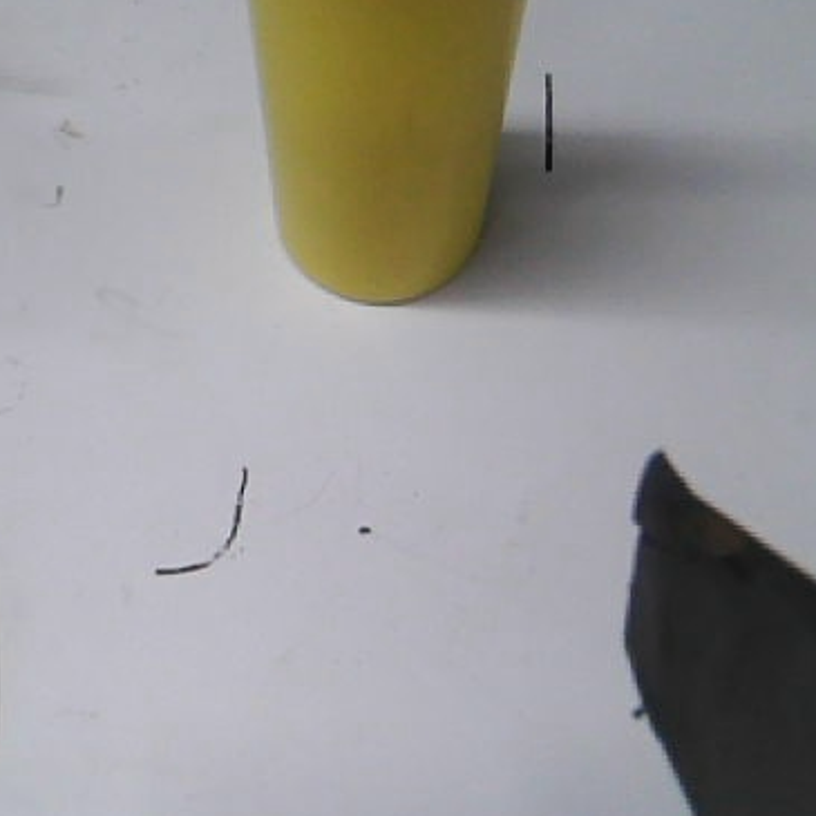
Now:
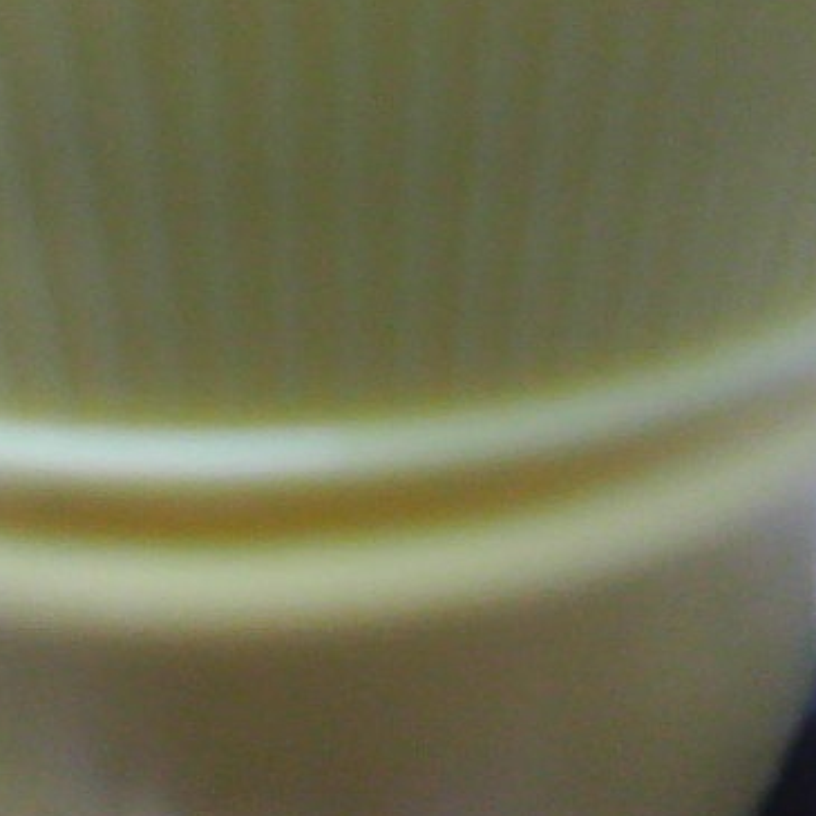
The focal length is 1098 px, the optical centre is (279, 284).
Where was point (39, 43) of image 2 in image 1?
out of view
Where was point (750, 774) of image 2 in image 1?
on the gripper
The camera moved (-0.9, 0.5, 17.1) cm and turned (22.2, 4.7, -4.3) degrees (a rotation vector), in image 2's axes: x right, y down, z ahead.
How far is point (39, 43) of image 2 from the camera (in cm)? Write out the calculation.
Same point in image 1: out of view, so can't triangulate
Estimated depth: about 10.9 cm
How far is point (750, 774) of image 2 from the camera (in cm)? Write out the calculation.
Same point in image 1: it moves with the camera, so can't triangulate
Estimated depth: about 6.6 cm
